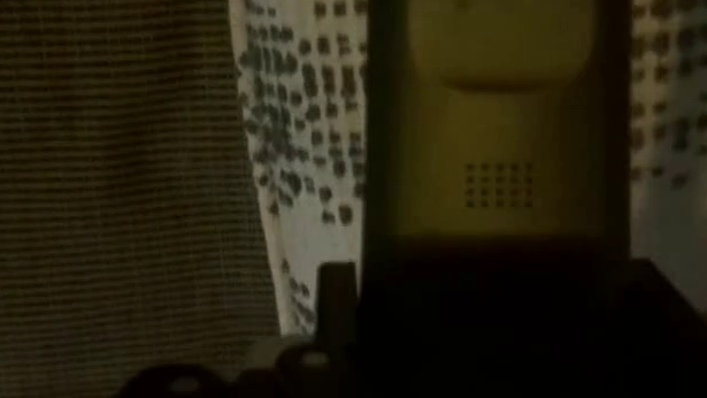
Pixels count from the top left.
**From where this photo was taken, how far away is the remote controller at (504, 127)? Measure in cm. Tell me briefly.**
Roughly 14.2 cm from the viewpoint.

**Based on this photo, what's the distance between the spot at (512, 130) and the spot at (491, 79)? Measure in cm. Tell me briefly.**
Approximately 0.9 cm.

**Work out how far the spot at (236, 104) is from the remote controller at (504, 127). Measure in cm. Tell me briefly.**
I'd say 28.5 cm.

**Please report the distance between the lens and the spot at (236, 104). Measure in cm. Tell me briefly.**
I'd say 41.3 cm.

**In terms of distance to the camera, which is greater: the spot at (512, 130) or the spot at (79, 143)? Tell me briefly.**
The spot at (79, 143), by depth.

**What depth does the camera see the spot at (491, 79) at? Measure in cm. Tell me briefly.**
It's 14.2 cm away.

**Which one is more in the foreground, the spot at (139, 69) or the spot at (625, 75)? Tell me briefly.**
The spot at (625, 75) sits closer.

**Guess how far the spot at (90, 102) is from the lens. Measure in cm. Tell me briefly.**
Close to 40.1 cm.

